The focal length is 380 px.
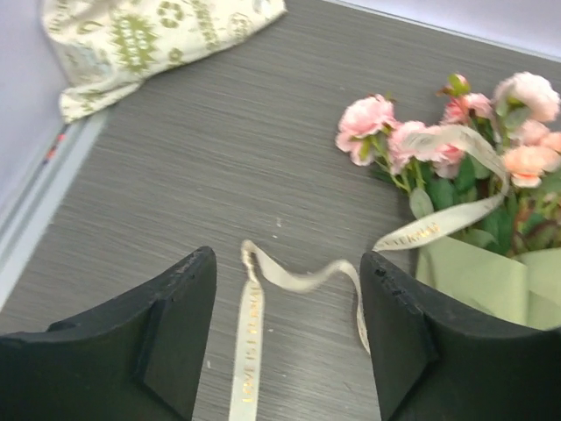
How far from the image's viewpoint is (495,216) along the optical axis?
384 millimetres

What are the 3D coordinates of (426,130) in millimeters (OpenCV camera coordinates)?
(157, -86, 402)

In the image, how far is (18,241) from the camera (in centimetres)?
42.4

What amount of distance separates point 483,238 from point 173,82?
418 millimetres

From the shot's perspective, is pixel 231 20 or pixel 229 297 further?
pixel 231 20

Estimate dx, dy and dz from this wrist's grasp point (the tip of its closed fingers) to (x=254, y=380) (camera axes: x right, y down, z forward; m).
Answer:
(-0.028, 0.148, 0.221)

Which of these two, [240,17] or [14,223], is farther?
[240,17]

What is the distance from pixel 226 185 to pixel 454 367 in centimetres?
40.3

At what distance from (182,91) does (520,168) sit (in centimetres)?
41.2

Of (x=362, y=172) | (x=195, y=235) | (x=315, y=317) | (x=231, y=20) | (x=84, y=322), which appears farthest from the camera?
(x=231, y=20)

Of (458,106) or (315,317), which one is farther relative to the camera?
(458,106)

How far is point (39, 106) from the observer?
486 mm

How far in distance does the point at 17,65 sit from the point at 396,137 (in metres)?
0.436

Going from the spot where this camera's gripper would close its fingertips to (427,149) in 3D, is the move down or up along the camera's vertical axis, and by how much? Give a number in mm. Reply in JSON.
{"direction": "up", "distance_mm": 85}

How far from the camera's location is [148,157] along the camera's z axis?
1.510ft

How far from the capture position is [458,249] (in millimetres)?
359

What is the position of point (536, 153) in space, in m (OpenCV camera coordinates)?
(0.273, -0.061, 0.393)

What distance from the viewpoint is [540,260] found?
34.3cm

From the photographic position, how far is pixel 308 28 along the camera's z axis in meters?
0.552

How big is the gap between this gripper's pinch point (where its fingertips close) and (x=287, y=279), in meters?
0.266

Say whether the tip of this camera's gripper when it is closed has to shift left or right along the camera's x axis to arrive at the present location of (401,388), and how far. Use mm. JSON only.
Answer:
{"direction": "right", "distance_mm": 27}

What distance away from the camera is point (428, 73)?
1.733 feet

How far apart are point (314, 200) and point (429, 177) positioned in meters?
0.132

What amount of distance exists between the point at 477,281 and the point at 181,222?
12.21 inches

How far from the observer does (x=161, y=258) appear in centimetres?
41.4

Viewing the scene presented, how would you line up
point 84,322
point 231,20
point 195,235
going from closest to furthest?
point 84,322 → point 195,235 → point 231,20

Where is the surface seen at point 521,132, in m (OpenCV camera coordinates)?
(0.278, -0.090, 0.424)
